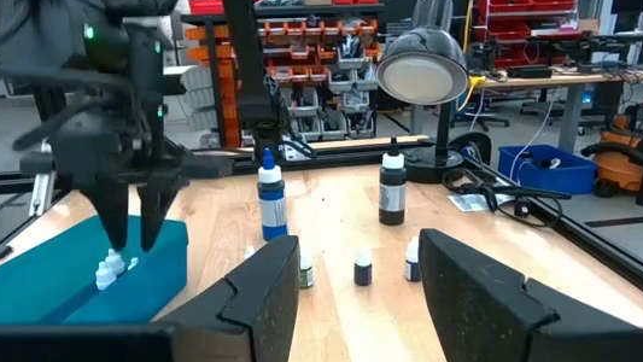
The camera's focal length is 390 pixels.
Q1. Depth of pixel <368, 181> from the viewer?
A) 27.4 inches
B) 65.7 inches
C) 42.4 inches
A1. A) 27.4 inches

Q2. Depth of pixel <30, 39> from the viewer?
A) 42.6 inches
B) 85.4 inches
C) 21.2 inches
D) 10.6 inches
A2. D) 10.6 inches

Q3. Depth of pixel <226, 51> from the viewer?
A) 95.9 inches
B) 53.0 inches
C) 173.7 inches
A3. A) 95.9 inches

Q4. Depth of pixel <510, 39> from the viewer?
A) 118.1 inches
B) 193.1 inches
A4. A) 118.1 inches

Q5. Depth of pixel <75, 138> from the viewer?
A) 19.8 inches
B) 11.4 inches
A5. B) 11.4 inches

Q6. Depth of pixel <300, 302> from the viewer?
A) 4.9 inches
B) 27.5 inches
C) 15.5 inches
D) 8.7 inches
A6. C) 15.5 inches

